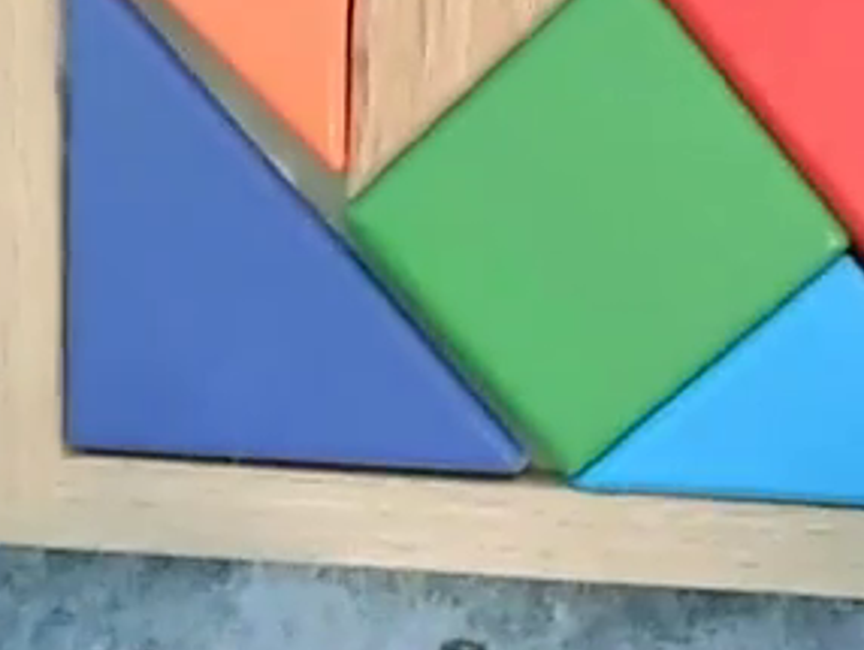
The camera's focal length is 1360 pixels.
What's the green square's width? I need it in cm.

3.5 centimeters.

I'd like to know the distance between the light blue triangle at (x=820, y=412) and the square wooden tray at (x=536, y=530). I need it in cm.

3.0 centimeters.

